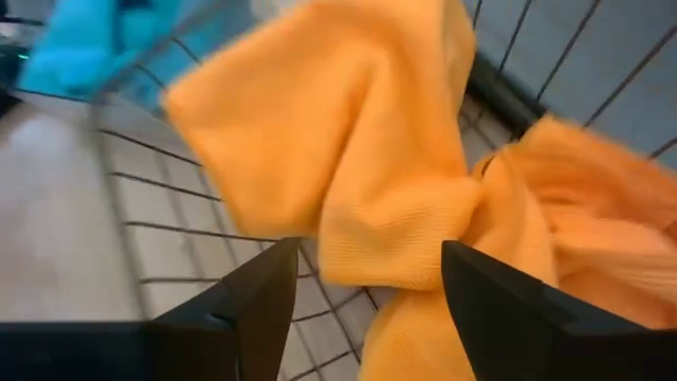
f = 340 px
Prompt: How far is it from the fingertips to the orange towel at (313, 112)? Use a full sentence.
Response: The separation between the fingertips and the orange towel measures 8.2cm.

